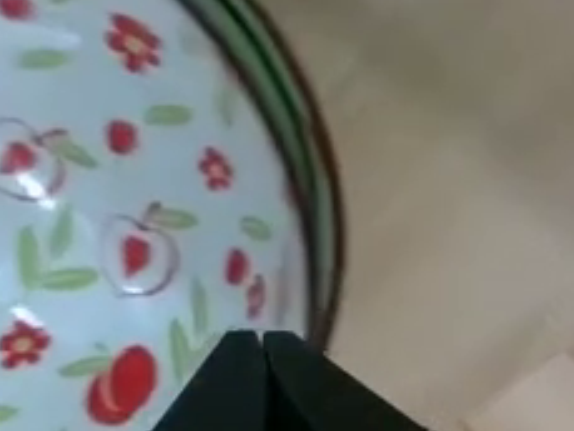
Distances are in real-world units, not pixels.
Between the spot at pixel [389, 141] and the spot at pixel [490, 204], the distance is 25 millimeters.
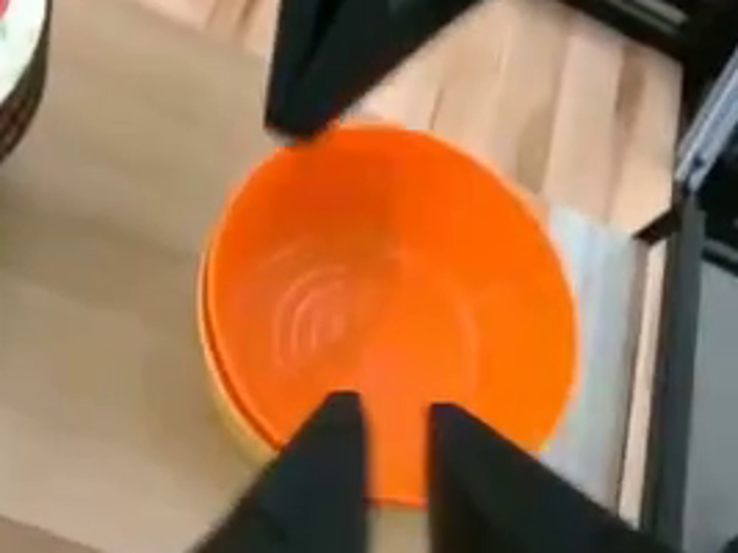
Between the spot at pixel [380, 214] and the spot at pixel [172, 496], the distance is 120 millimeters.
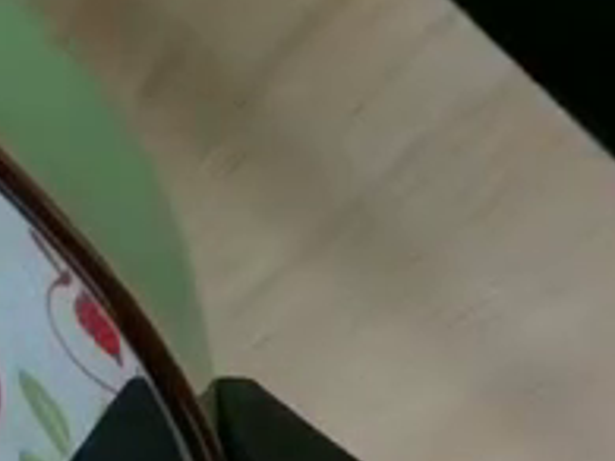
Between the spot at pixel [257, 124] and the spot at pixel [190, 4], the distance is 18 millimeters.
